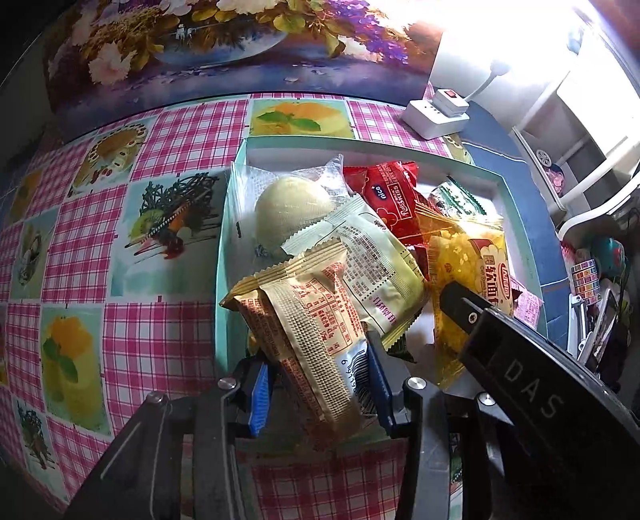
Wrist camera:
Question: The shallow teal-rimmed tray at pixel (360, 146) or the pale round bun at pixel (291, 208): which one is nearer the camera?
Answer: the pale round bun

Question: Can you tell if the red packet at pixel (392, 199) is closer to the camera than point (330, 273)? Yes or no?
Answer: no

Question: Please report the distance between the lens and point (141, 177). Answer in millimeters. Roughly is fine.
Answer: about 186mm

